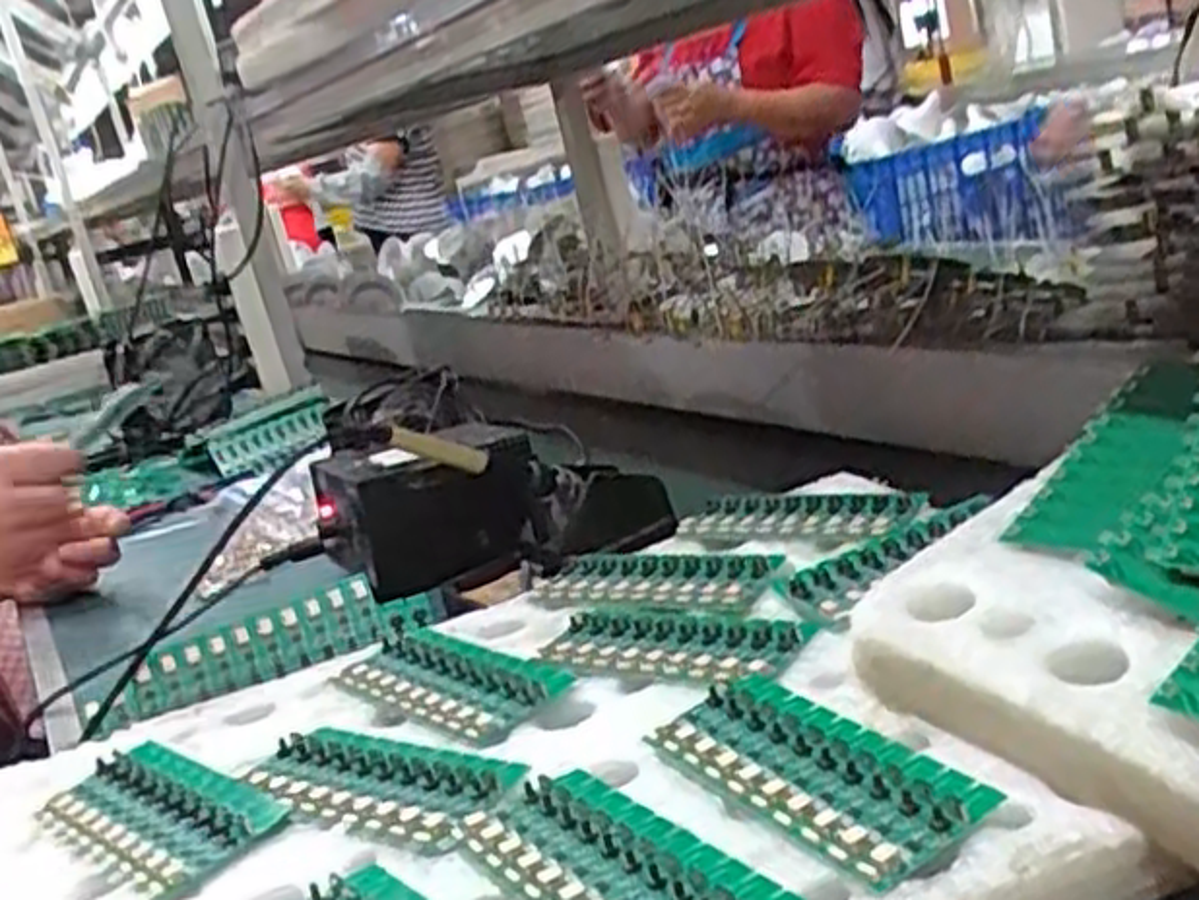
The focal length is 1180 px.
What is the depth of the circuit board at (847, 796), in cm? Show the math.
Opposite edges: (681, 715), (957, 848)
Physical span: about 11.6 cm
Span in pixels = sqrt((957 - 681)^2 + (848 - 715)^2) = 306 px
Depth = focal length * physical span / span in pixels = 1180 * 11.6 / 306 = 44.7 cm
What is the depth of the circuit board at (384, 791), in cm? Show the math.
Opposite edges: (244, 778), (526, 768)
Physical span: about 12.3 cm
Span in pixels = sqrt((526 - 244)^2 + (778 - 768)^2) = 282 px
Depth = focal length * physical span / span in pixels = 1180 * 12.3 / 282 = 51.5 cm
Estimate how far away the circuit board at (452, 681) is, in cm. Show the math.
Opposite edges: (333, 678), (573, 682)
Physical span: about 12.2 cm
Span in pixels = sqrt((573 - 333)^2 + (682 - 678)^2) = 240 px
Depth = focal length * physical span / span in pixels = 1180 * 12.2 / 240 = 60.0 cm
